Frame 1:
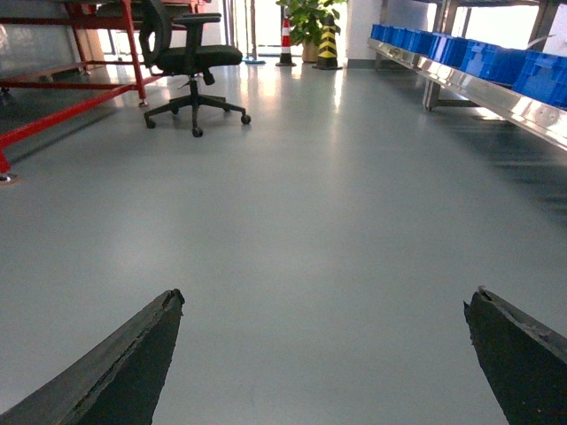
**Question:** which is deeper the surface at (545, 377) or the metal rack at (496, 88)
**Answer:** The metal rack at (496, 88), by depth.

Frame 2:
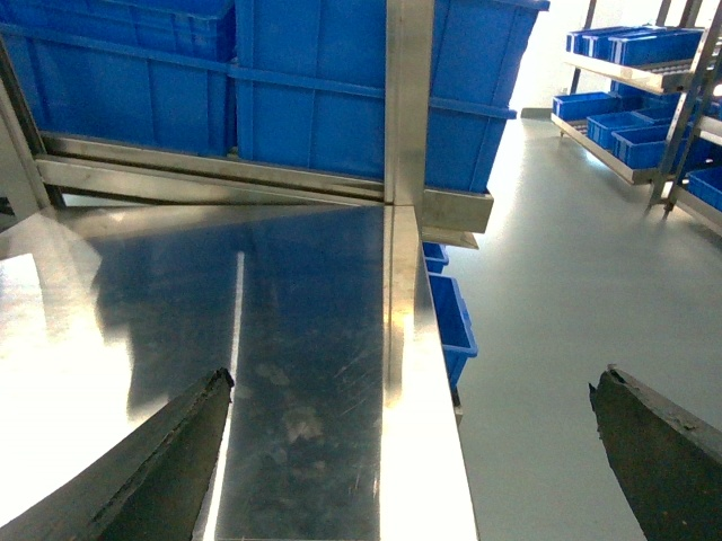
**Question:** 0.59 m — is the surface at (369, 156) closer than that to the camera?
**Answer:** no

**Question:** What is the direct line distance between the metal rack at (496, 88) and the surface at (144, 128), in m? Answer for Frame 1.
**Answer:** Looks like 1.91 m.

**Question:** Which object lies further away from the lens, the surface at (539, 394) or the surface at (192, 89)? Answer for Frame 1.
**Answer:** The surface at (192, 89) is further away.

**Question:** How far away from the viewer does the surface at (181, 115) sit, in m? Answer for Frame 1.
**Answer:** I'd say 2.48 m.

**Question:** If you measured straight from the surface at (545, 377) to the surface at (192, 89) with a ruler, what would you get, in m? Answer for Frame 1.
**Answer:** Best guess: 2.42 m.

